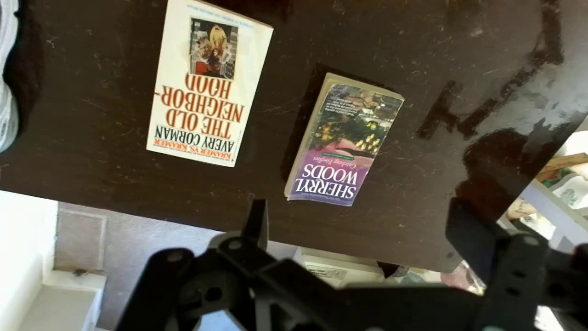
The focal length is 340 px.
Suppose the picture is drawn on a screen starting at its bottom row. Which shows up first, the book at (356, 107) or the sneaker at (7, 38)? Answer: The book.
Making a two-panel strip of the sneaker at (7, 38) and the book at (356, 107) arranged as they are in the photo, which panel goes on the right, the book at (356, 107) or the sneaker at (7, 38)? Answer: The book.
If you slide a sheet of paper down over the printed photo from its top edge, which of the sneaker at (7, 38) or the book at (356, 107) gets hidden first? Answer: The sneaker.
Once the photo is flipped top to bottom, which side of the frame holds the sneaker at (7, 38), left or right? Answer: Left.
